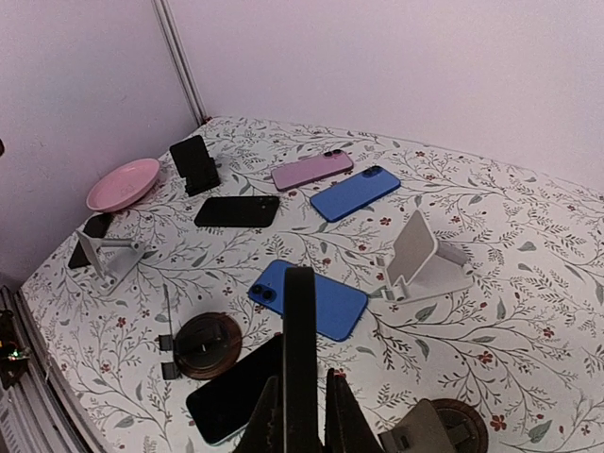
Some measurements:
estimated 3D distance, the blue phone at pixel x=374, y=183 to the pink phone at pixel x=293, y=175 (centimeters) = 15.0
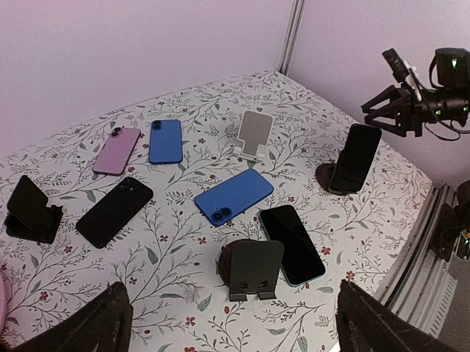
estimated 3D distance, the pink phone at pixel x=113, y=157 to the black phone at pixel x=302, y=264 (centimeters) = 41.9
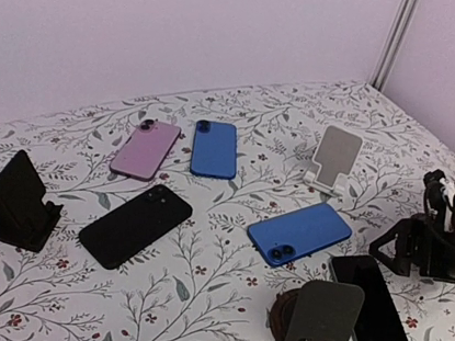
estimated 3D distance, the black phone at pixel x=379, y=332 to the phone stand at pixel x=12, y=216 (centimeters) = 44.5
